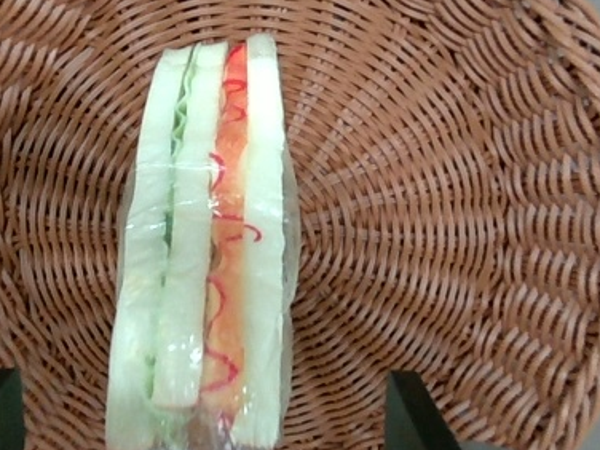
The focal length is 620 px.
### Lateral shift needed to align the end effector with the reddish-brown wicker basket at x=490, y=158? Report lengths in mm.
Right: 114 millimetres.

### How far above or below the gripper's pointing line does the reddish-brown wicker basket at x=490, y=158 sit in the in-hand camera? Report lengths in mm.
Up: 45 millimetres.

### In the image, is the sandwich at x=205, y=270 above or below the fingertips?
Above.

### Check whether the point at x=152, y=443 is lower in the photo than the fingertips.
Yes.

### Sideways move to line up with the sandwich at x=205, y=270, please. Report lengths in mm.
Left: 2 millimetres.

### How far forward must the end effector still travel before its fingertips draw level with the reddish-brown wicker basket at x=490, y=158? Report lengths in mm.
About 109 millimetres.

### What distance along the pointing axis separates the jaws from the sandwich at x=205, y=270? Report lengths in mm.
About 19 millimetres.

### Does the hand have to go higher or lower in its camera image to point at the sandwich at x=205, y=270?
Up.

